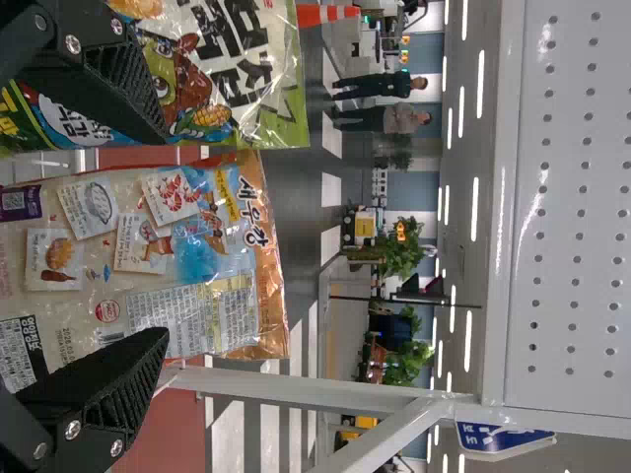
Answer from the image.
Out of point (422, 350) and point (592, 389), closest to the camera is point (592, 389).
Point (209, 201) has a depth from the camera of 28.0cm.
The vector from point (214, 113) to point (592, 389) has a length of 32.9cm.
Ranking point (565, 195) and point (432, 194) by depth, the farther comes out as point (432, 194).
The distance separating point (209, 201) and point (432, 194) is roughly 794.6cm.
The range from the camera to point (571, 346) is 27.1cm.
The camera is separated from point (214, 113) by 27.3cm.
